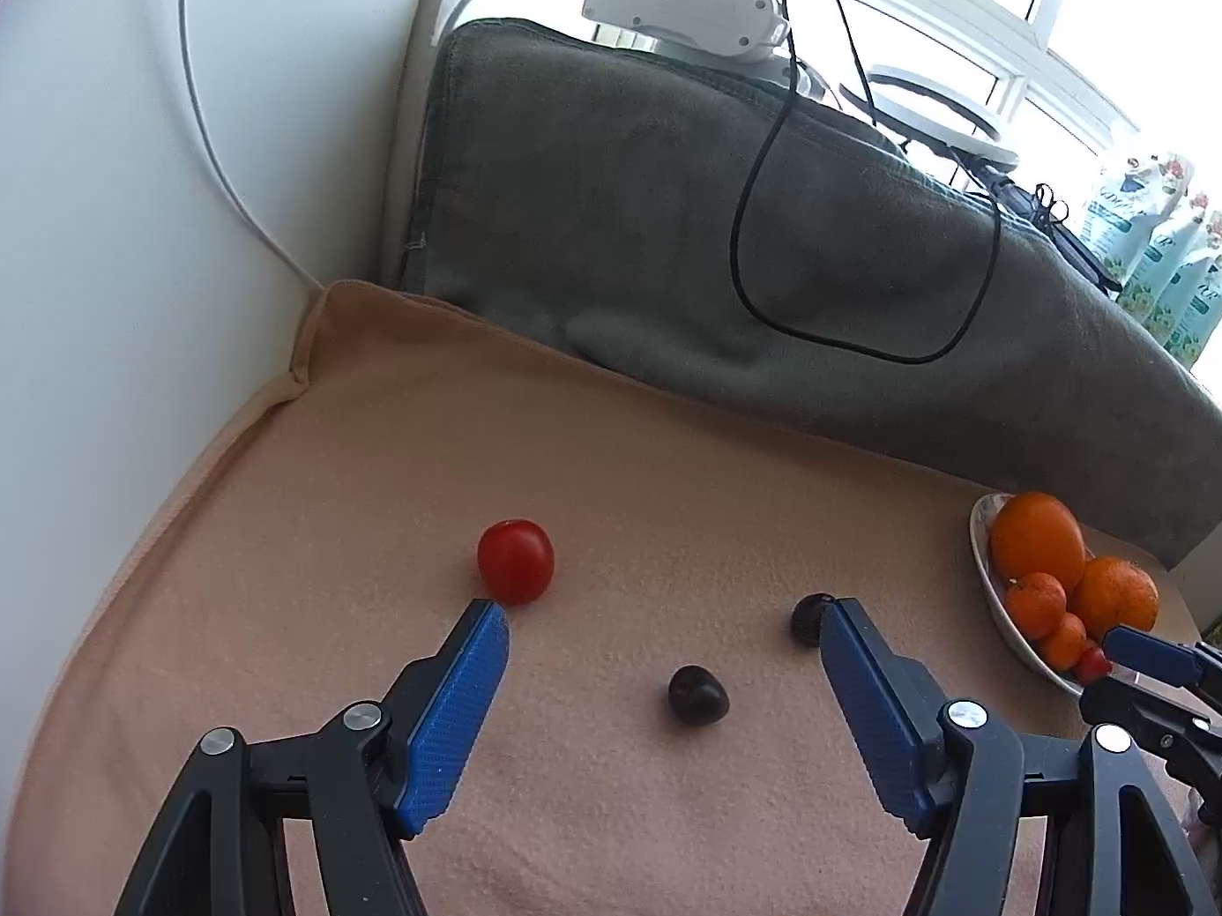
**Work out how far the power strip at (684,6) is from the camera's viewpoint.**
Roughly 21.9 centimeters from the viewpoint.

**Judging by the image, how wide do you think the red cherry tomato at (514,561) is?**
Probably around 3.1 centimeters.

